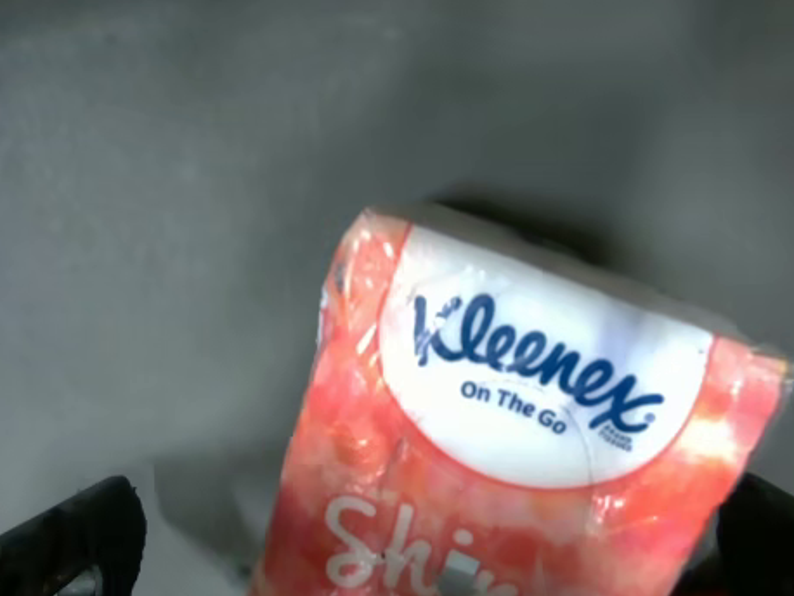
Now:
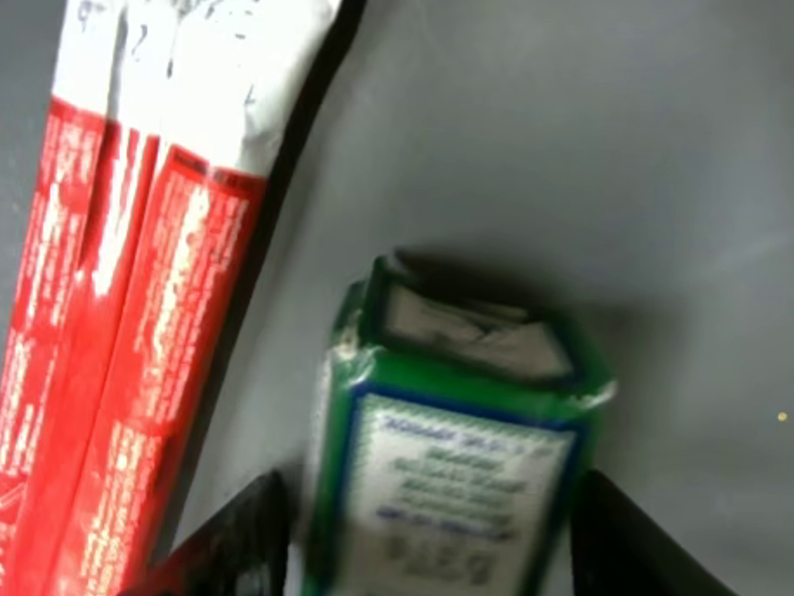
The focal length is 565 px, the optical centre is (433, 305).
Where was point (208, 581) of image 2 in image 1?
on the gripper
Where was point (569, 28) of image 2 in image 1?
[756, 283]
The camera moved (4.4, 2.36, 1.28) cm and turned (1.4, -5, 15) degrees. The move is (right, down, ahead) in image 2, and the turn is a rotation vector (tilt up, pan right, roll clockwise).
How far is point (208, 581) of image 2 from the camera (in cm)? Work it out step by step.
Same point in image 1: it moves with the camera, so can't triangulate
Depth by eye ≈ 6.4 cm
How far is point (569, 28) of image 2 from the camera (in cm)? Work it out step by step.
Same point in image 1: (756, 283)
Lens distortion: small
Without the rotation = (756, 283) rotated by (-1.4, 5, -15) degrees = (807, 202)
Parallax in x = 807 - 569 = 238 px
Pixels from centre = 807 - 433 = 374 px
Depth = (focal length × move right - pixels from centre × move ahead) / parallax = (565 × 4.4 - 374 × 1.28) / 238 = (2486 - 478.72) / 238 = 2007.28 / 238 = 8.4 cm
